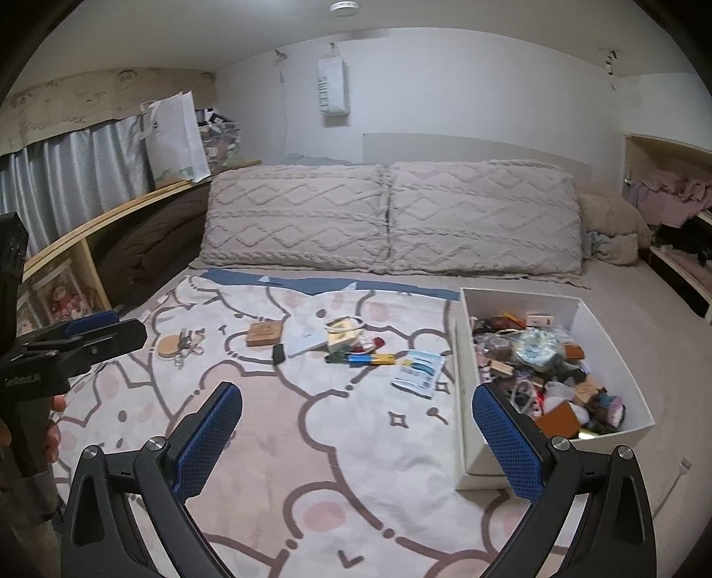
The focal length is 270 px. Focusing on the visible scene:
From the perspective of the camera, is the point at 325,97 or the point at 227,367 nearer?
the point at 227,367

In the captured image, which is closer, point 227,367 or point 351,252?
point 227,367

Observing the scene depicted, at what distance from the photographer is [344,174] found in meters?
0.840

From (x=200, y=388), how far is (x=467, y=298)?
51.1 centimetres

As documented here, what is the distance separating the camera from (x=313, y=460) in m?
0.315

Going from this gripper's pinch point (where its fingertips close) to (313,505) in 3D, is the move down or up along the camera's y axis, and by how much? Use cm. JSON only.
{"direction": "down", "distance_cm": 20.0}

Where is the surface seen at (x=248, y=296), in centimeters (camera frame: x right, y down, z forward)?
(-28.4, -2.3, 66.6)

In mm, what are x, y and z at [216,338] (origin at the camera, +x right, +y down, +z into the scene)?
(-315, 71, 548)

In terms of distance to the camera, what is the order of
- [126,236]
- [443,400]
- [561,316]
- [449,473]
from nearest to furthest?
[449,473] < [443,400] < [561,316] < [126,236]

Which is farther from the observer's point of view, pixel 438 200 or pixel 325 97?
pixel 325 97

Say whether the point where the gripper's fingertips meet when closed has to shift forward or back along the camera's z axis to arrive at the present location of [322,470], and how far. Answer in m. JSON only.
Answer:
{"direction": "forward", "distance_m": 0.173}

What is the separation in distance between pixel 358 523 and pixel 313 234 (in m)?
0.758

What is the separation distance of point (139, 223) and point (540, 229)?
4.287 feet

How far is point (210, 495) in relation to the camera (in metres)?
0.255

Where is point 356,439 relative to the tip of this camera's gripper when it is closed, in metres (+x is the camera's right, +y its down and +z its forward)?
(-0.004, 0.144, 0.210)

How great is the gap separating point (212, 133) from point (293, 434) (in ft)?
3.768

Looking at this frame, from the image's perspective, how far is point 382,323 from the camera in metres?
0.555

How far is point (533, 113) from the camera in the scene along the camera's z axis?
83.7 centimetres

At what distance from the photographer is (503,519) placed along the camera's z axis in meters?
0.213

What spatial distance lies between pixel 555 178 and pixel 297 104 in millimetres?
1186

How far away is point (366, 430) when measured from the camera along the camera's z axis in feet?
1.157

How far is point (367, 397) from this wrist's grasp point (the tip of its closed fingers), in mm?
291

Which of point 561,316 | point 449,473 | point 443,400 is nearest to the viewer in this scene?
point 449,473

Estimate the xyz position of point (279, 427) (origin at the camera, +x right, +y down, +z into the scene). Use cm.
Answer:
(-11.6, 17.8, 36.2)

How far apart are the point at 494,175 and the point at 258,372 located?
2.837ft

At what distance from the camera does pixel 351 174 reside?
0.841m

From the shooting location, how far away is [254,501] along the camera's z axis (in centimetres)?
25.8
